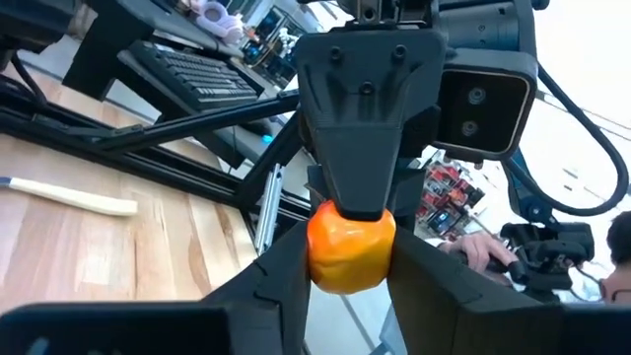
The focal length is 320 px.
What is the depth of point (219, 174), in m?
0.553
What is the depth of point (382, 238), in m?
0.090
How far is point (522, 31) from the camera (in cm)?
19.6
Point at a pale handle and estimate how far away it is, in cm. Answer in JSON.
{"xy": [69, 194], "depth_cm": 32.1}
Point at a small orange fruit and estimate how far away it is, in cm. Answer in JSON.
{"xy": [350, 247], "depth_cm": 8.8}
